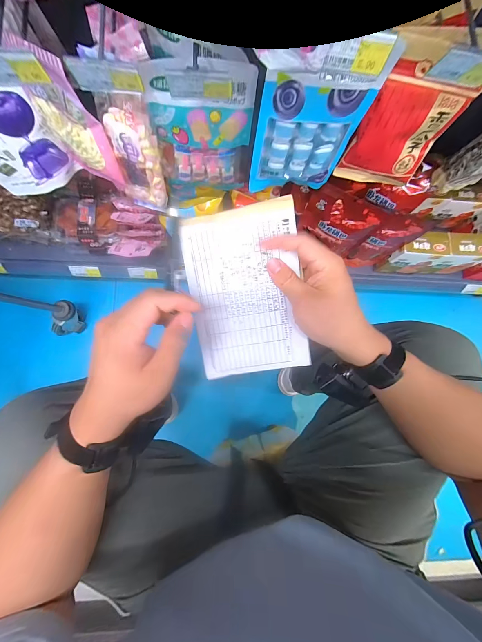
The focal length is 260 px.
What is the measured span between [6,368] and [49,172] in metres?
0.966

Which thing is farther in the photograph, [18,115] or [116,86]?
[18,115]

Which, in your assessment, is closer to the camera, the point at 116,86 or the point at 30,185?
the point at 116,86

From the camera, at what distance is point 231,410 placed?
3.001 ft

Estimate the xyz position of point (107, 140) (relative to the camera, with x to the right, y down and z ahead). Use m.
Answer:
(-0.229, -0.308, 0.449)

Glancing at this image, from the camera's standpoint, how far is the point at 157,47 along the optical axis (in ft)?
1.382

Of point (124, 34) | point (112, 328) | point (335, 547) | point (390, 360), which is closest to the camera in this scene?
point (112, 328)

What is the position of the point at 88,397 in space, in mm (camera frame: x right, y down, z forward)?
(-143, 72, 248)

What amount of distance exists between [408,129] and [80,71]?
47.8 centimetres

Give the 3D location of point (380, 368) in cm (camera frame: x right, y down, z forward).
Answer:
(14.9, 5.1, 28.1)

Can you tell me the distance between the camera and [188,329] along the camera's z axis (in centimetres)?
25.1

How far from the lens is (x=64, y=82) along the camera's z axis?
36.2 cm

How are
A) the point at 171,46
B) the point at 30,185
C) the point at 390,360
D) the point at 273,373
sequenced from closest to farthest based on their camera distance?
the point at 390,360 < the point at 171,46 < the point at 30,185 < the point at 273,373

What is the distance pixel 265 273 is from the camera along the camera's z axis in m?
0.307

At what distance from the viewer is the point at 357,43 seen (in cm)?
29.4

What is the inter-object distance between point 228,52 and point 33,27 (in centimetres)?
35.2

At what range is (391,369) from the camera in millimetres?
283

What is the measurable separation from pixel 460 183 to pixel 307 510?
2.438 ft

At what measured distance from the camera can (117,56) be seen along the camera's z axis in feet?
1.202

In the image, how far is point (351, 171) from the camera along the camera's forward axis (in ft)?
1.721

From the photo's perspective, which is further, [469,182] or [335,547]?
[469,182]

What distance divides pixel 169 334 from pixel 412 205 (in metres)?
0.735

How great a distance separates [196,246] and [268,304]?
107 millimetres
